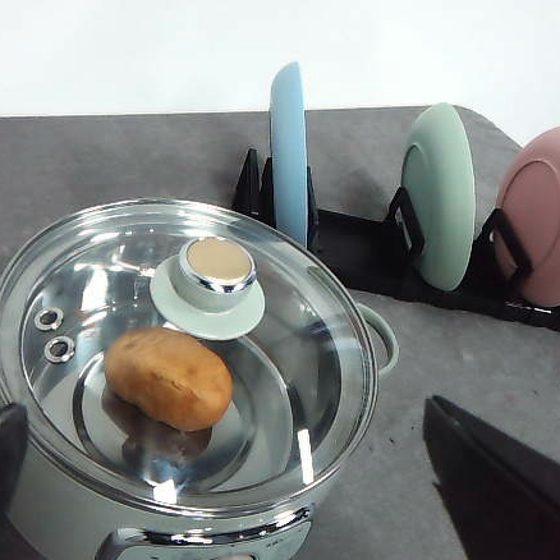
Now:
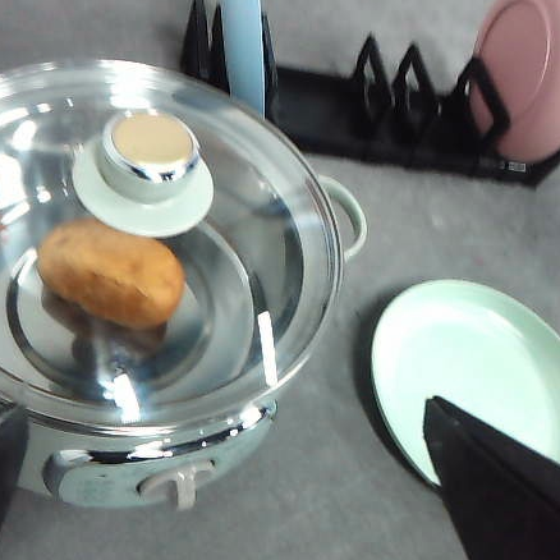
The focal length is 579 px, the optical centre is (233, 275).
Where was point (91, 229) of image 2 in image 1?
[155, 336]
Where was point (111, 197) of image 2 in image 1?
[180, 304]
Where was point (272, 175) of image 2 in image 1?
[314, 299]
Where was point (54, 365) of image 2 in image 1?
[107, 458]
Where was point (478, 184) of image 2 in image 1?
[506, 325]
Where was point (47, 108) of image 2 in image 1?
[132, 233]
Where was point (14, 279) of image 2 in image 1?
[82, 378]
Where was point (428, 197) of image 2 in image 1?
[458, 333]
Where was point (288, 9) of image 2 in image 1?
[328, 165]
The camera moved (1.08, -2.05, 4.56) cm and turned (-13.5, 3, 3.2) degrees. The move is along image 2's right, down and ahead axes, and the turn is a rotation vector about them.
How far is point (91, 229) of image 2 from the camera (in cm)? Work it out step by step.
In image 1: (155, 336)
Lens distortion: small
Without the rotation = (155, 336) rotated by (13.5, -3, -3.2) degrees = (123, 204)
Shift in x = 123 - 91 = 32 px
Pixels from centre = 123 - 233 = -110 px
Depth = (focal length × move right - pixels from centre × move ahead) / shift = (579 × 1.08 - (-110) × 4.56) / 32 = (625.32 - (-501.6)) / 32 = 1126.92 / 32 = 35.2 cm
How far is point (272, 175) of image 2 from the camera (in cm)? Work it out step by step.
In image 1: (314, 299)
Lens distortion: small
Without the rotation = (314, 299) rotated by (13.5, -3, -3.2) degrees = (282, 158)
Shift in y = 158 - 175 = -17 px
Pixels from centre = 158 - 275 = -117 px
Depth = (focal length × move down - pixels from centre × move ahead) / shift = (579 × (-2.05) - (-117) × 4.56) / (-17) = (-1186.95 - (-533.52)) / (-17) = -653.43 / (-17) = 38.4 cm
